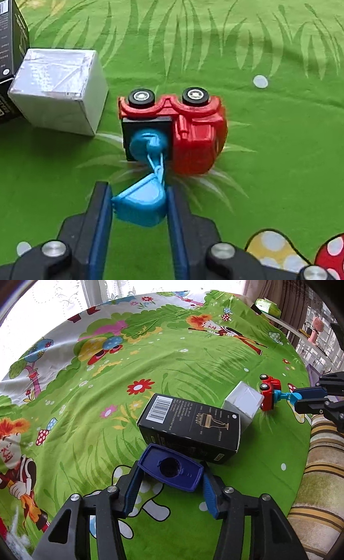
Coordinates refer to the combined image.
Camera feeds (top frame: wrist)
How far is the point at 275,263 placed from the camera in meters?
0.148

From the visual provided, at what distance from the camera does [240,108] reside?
18.6 cm

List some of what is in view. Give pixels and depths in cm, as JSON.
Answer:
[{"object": "toy truck", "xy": [179, 125], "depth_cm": 14.3}, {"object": "sheet", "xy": [236, 39], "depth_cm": 20.9}, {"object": "silver cube", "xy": [60, 94], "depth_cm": 14.6}, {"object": "light blue scoop", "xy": [141, 200], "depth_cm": 11.7}]

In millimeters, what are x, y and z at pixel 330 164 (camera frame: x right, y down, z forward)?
(97, 16, 169)

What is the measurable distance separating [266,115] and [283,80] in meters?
0.031

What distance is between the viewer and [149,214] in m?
0.116

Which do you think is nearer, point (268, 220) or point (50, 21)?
point (268, 220)

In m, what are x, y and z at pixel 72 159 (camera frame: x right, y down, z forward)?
(-0.058, 0.012, 0.175)

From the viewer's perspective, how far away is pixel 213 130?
14.4 cm

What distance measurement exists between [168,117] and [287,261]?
0.326ft

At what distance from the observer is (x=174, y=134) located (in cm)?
14.3

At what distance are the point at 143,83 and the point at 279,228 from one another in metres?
0.121

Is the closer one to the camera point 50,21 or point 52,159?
point 52,159

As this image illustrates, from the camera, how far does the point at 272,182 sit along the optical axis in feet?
0.546

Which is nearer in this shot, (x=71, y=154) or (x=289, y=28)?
(x=71, y=154)

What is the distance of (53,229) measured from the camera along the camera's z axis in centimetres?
15.7

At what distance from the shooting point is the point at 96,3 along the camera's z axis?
0.233m

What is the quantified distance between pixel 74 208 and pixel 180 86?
99mm
